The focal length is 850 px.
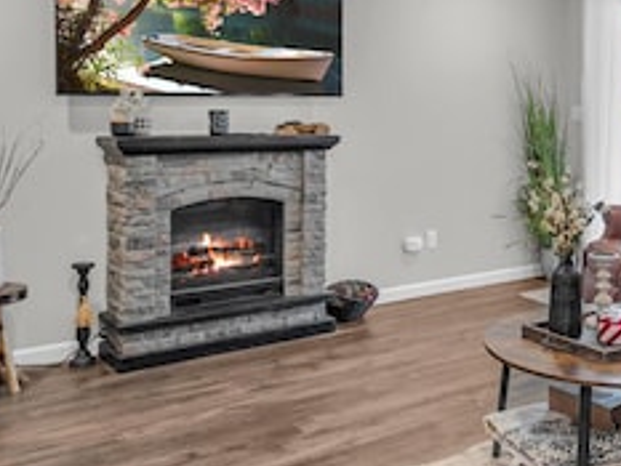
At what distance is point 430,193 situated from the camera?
19.1 feet

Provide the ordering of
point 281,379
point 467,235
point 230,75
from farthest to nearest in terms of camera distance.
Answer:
point 467,235 > point 230,75 > point 281,379

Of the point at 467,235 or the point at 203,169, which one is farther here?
the point at 467,235

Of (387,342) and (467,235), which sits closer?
(387,342)

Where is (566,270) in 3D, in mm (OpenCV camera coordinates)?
(863, 133, 2809)

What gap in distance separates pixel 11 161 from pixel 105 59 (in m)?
0.67

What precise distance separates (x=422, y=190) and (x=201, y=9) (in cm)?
187

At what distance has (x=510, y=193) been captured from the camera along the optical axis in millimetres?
6160

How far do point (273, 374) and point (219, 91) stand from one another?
166 cm

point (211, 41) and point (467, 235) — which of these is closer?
point (211, 41)

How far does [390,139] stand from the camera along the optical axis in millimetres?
5647

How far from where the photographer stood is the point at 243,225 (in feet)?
16.8

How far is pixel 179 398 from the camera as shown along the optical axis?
4.16 meters

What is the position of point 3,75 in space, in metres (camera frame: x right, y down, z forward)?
(-1.44, -0.79, 4.62)

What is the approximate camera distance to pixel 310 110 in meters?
5.36

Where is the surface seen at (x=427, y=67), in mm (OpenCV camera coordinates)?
(793, -1124, 5725)

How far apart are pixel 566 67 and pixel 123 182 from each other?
11.3 feet

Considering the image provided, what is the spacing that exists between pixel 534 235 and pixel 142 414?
11.0 ft

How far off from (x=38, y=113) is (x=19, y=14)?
49 cm

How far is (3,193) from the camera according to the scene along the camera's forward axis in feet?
15.3

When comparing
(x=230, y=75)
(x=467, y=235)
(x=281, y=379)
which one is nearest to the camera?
(x=281, y=379)

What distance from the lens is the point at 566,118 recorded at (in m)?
6.28

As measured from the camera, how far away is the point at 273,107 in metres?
5.25
